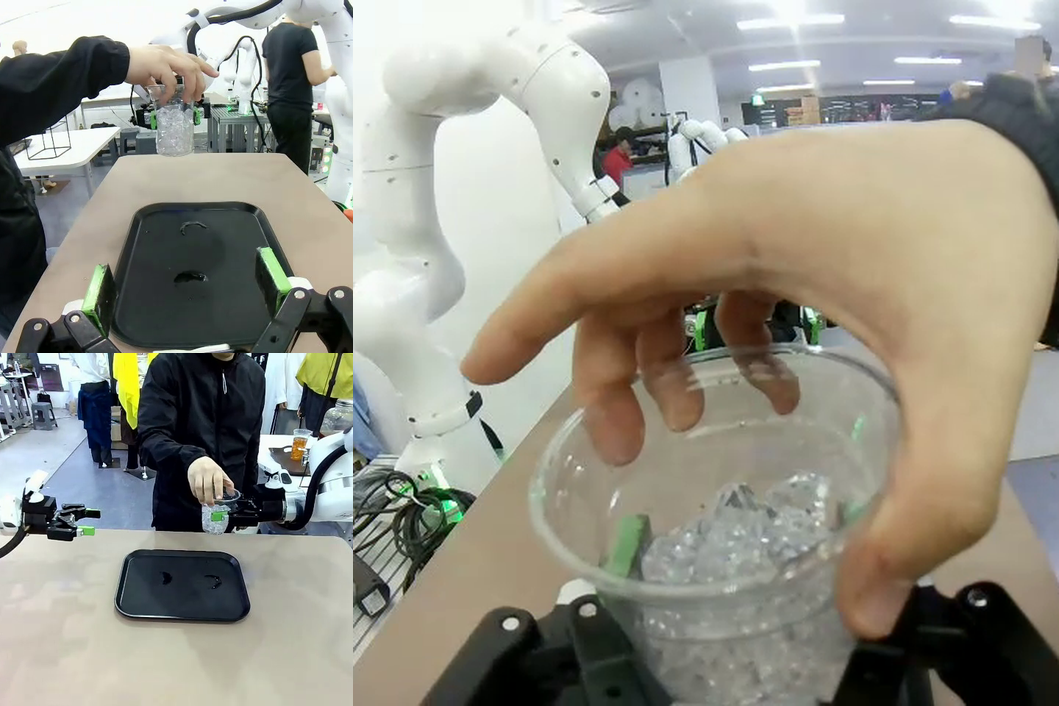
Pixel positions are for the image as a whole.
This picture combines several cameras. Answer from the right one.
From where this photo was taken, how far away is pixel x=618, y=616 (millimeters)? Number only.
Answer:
95
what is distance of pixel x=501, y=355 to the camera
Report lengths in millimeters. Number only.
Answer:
136
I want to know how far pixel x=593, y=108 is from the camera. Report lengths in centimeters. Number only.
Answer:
57.2
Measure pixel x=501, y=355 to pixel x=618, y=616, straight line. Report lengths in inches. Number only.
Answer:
3.0
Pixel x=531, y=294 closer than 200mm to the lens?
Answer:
yes
